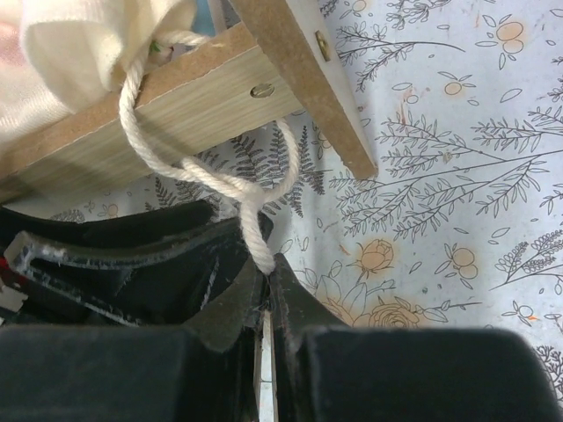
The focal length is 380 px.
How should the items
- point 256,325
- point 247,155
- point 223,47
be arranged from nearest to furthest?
point 256,325 < point 223,47 < point 247,155

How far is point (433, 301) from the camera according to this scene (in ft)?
0.661

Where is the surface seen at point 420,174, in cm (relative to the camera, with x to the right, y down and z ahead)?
(7.8, -2.1, 21.9)

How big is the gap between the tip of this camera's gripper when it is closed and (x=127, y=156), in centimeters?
8.4

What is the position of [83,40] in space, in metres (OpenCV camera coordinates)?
(-0.063, -0.054, 0.118)

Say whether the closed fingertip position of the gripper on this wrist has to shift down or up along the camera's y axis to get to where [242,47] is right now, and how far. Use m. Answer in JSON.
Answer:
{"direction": "up", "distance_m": 0.075}

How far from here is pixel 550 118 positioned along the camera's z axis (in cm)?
20.0

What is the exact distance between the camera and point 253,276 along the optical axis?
11.5 centimetres

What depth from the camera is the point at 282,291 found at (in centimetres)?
10.0

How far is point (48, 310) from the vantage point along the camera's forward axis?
15.2 centimetres

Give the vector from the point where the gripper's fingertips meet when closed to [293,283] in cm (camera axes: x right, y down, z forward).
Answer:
(0.9, 0.0, -4.2)

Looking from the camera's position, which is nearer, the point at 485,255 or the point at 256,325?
the point at 256,325

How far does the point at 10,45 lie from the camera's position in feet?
0.482

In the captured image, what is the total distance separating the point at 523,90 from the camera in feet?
0.681

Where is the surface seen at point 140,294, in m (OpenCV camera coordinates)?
(-0.060, 0.035, 0.158)

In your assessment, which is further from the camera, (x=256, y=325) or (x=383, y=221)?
(x=383, y=221)

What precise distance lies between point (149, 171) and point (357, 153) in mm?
106

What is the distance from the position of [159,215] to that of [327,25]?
0.172m

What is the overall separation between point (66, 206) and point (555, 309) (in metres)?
0.255

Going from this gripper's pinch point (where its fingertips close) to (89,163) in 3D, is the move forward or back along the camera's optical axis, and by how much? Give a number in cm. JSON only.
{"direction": "forward", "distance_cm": 2.3}

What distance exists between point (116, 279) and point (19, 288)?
3.8cm

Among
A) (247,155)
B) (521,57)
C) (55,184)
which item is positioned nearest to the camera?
(55,184)

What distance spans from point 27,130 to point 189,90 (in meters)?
0.080

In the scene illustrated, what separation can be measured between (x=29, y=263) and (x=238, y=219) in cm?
9.6

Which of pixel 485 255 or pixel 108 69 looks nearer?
pixel 108 69

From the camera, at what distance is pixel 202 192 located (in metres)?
0.274

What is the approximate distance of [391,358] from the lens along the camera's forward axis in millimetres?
32
